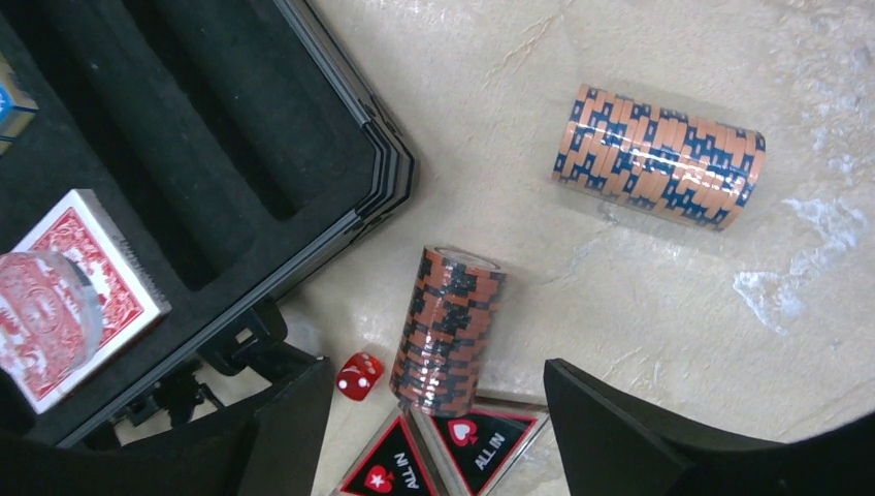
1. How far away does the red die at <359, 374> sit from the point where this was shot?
The camera is 219 mm from the red die at <359, 374>.
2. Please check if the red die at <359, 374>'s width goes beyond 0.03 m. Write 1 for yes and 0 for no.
0
